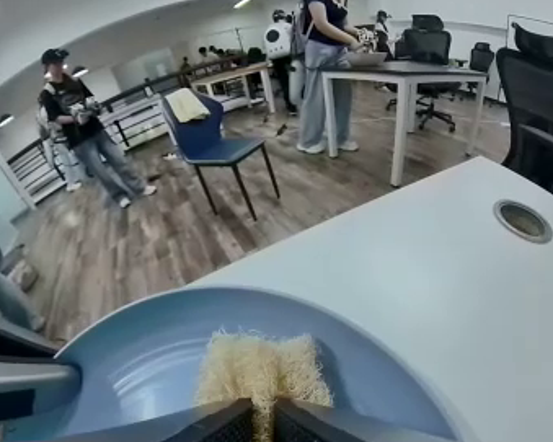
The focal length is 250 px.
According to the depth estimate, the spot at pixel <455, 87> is eight feet from the camera.
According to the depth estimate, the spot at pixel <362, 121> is ten feet from the camera.
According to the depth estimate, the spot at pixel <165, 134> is fourteen feet from the camera.
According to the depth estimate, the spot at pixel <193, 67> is fifteen feet from the camera.
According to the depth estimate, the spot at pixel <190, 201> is seven feet from the camera.
